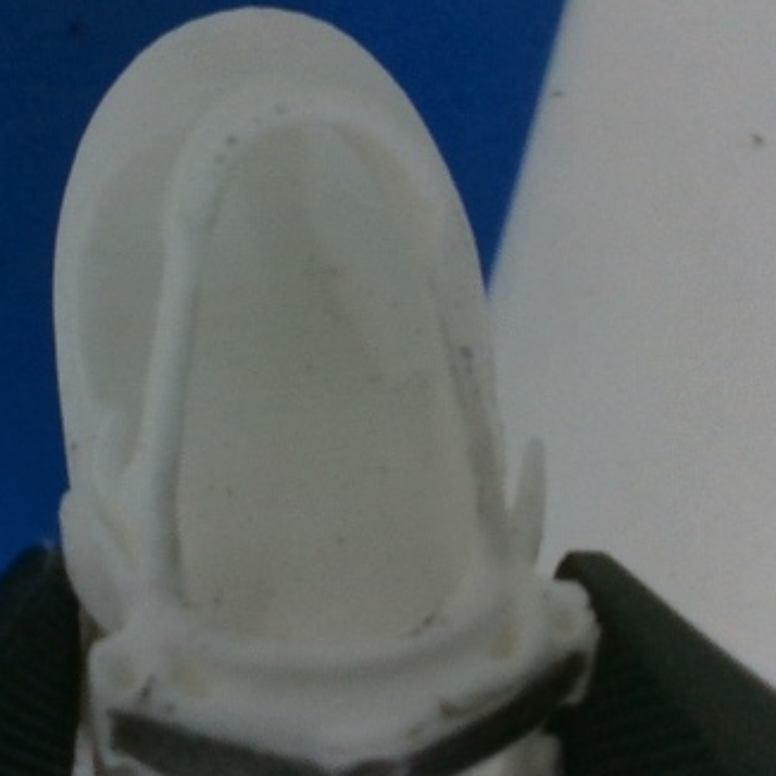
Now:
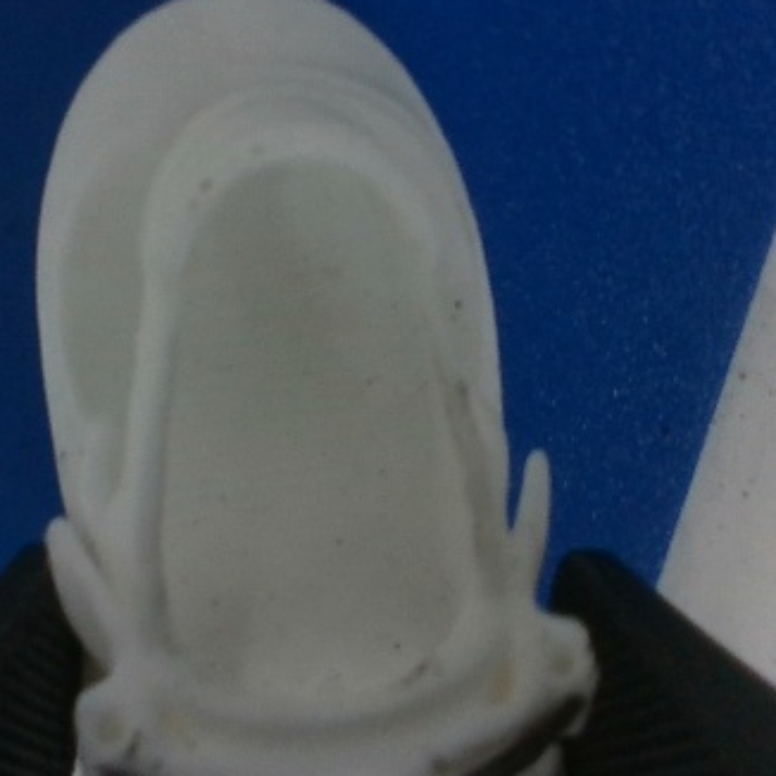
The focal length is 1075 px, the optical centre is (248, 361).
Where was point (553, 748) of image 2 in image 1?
on the gripper
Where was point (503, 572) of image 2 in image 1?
moved
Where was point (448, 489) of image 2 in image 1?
moved
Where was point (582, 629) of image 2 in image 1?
on the gripper
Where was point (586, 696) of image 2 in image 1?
on the gripper
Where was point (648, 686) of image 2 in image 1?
on the gripper
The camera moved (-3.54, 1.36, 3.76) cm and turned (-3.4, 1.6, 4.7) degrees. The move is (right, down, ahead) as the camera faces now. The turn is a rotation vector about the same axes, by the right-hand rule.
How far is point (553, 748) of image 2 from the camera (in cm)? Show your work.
Match in image 1: it moves with the camera, so can't triangulate
Depth ≈ 11.3 cm
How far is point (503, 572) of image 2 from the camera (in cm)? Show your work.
Match in image 1: it moved, so can't triangulate
Depth ≈ 11.4 cm
